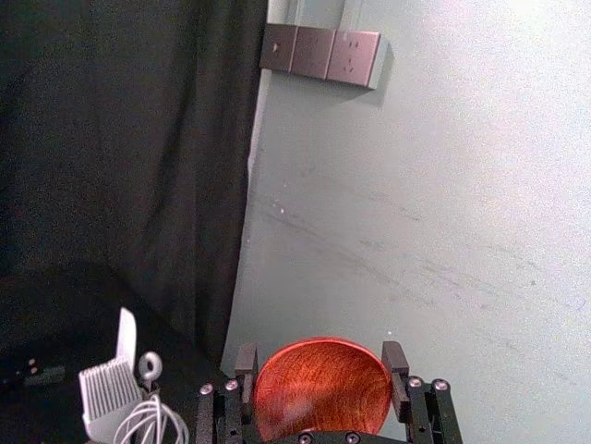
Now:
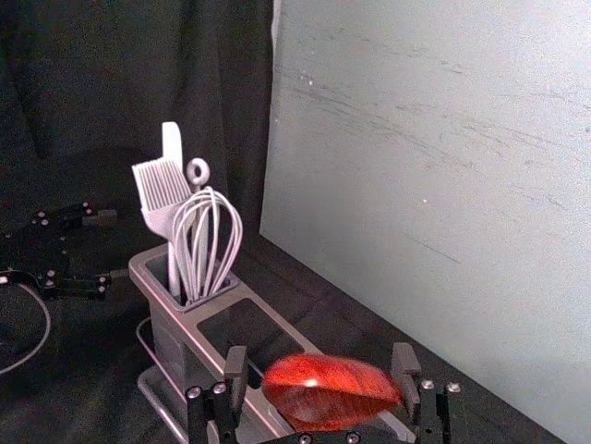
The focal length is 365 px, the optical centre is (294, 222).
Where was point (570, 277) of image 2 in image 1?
[535, 425]
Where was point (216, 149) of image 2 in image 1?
[186, 266]
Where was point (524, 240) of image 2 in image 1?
[487, 382]
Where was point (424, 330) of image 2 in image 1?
out of view
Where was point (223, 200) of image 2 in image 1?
[168, 413]
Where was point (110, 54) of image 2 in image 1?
[91, 180]
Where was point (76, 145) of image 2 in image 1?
[41, 263]
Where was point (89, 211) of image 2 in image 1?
[33, 370]
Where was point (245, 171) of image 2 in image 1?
[214, 287]
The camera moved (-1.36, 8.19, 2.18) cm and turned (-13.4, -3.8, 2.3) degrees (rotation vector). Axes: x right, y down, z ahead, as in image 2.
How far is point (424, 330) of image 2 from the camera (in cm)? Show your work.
Same point in image 1: out of view, so can't triangulate
Depth ~ 82.9 cm
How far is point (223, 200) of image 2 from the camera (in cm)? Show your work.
Same point in image 1: (168, 413)
Lens distortion: small
Corrected for the turn = (168, 413) rotated by (13.4, 3.8, -2.3) degrees = (209, 316)
Shift in y = 316 - 200 = 116 px
Pixels from centre = 316 - 222 = 94 px
Depth = (focal length * move down - pixels from centre * move ahead) / shift = (365 * 8.19 - 94 * 2.18) / 116 = (2989.35 - 204.92) / 116 = 2784.43 / 116 = 24.0 cm
